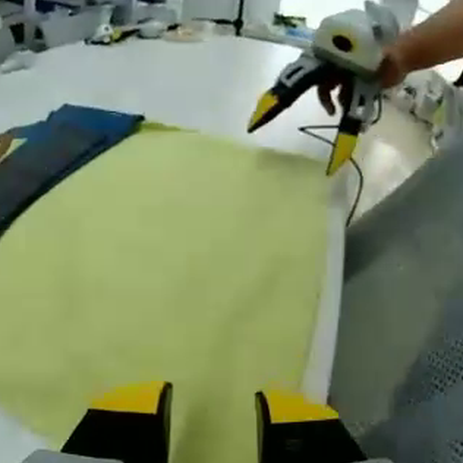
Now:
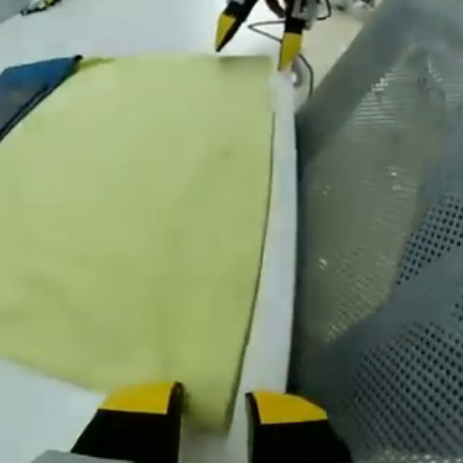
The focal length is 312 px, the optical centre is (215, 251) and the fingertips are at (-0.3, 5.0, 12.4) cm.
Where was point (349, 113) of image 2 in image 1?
[396, 246]
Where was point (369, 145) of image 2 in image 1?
[415, 290]
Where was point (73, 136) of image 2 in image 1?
[130, 210]
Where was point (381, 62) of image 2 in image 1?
[440, 202]
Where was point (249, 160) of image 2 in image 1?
[300, 275]
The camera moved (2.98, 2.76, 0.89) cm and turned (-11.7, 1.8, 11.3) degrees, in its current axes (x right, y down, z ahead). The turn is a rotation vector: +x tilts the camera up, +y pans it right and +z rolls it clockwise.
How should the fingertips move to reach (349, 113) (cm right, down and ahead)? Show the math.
Same point in image 1: (396, 246)
Lens distortion: too large to triangulate
Depth by eye ≈ 19.9 cm
Right of the camera ≈ 9.9 cm
Down from the camera ≈ -10.2 cm
Offset = (right, down, depth) - fingertips = (9.9, -10.2, 19.9) - (-0.3, 5.0, 12.4) = (10.2, -15.2, 7.5) cm
If I closed now, would that point be between the fingertips? no
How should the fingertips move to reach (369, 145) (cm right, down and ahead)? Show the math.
Same point in image 1: (415, 290)
Lens distortion: too large to triangulate
Depth by eye ≈ 16.8 cm
Right of the camera ≈ 9.5 cm
Down from the camera ≈ -6.5 cm
Offset = (right, down, depth) - fingertips = (9.5, -6.5, 16.8) - (-0.3, 5.0, 12.4) = (9.8, -11.5, 4.4) cm
If I closed now, would that point be between the fingertips? no
